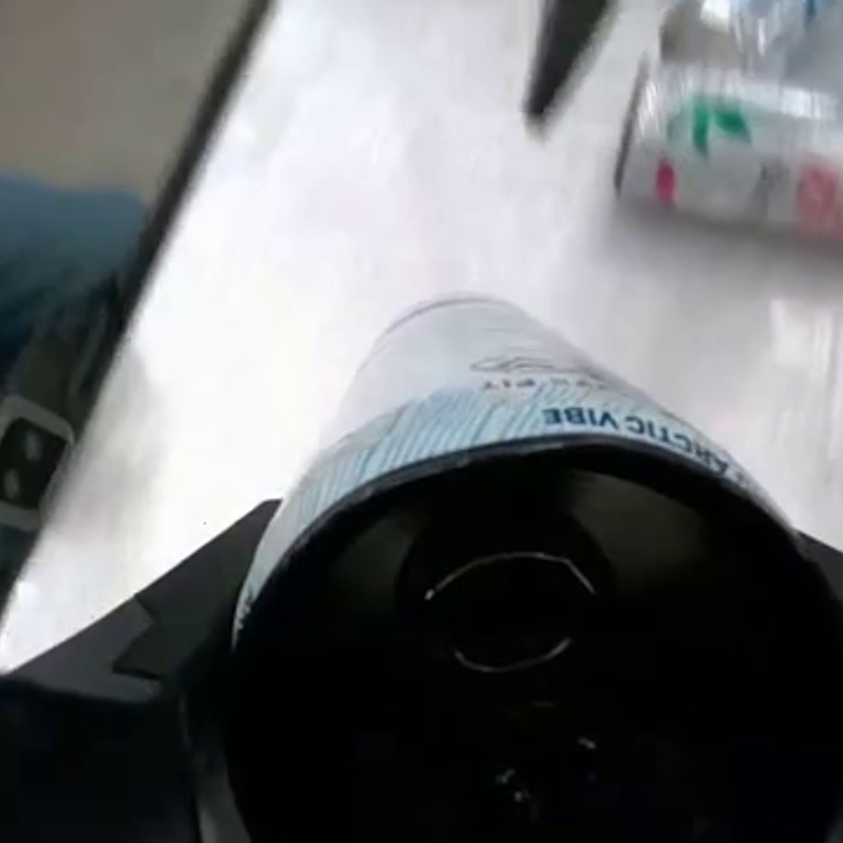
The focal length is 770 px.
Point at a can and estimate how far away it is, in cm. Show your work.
Location: (750, 151)
Endpoints: (762, 225), (793, 88)
Apparent size = √((793 − 762)² + (225 − 88)²) = 140 px
Real size ≈ 5.2 cm
Depth = focal length × real size / apparent size = 770 × 5.2 / 140 = 28.6 cm
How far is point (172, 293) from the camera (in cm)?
36.9
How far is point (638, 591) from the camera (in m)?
0.082
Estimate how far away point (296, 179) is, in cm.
38.1
